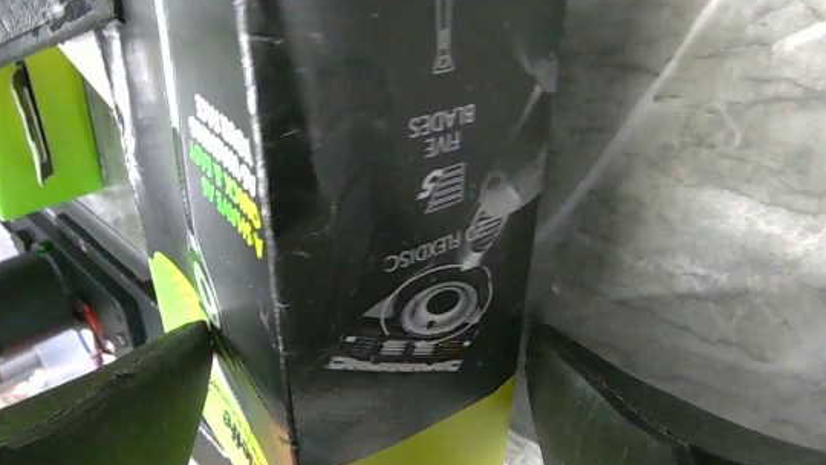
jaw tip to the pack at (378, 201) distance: 6 centimeters
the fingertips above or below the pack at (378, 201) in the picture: below
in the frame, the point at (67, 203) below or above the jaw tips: above
